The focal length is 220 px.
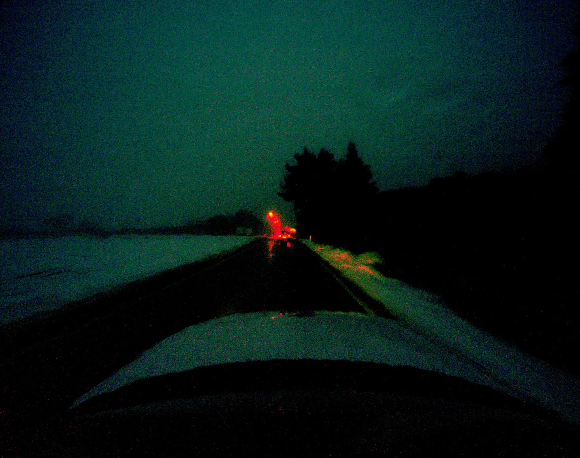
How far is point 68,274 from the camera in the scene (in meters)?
7.85

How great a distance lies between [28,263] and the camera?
10044mm

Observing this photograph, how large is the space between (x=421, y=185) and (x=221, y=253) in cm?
1122

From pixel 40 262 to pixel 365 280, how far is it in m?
14.4

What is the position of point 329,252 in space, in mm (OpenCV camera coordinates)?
(2253, 1551, 14020)

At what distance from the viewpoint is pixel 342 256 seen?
11.5 metres

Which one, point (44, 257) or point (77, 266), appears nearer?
point (77, 266)

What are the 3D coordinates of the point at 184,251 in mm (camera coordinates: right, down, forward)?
(-7748, 1689, 15384)

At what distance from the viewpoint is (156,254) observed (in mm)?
13180

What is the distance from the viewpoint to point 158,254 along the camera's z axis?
13.1m

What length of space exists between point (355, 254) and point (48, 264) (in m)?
13.7

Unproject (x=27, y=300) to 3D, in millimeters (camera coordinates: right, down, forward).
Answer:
(-6577, 1784, 5360)

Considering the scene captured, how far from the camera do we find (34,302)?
4598 millimetres

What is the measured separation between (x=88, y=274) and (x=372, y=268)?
34.4ft

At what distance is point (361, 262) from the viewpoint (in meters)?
9.07

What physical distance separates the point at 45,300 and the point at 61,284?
2946mm

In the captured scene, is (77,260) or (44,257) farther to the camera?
(44,257)

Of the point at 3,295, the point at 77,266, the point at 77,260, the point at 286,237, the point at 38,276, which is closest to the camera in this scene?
the point at 3,295

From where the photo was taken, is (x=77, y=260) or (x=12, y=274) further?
(x=77, y=260)

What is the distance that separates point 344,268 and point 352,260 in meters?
1.70

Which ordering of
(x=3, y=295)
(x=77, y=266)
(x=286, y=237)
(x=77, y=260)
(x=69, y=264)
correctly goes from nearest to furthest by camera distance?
(x=3, y=295)
(x=77, y=266)
(x=69, y=264)
(x=77, y=260)
(x=286, y=237)

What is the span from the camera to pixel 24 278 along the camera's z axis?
7.12m

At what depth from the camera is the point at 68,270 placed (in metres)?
8.22
